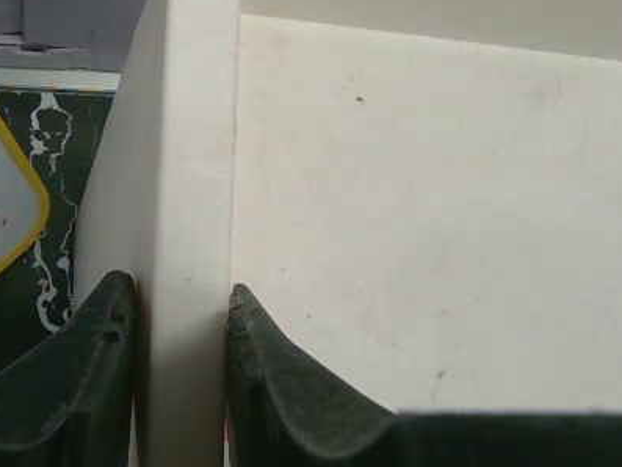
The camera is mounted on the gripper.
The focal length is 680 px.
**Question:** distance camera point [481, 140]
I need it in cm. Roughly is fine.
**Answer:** approx. 19 cm

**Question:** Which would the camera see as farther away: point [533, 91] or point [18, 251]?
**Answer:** point [18, 251]

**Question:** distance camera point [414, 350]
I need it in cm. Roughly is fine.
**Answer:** approx. 17 cm

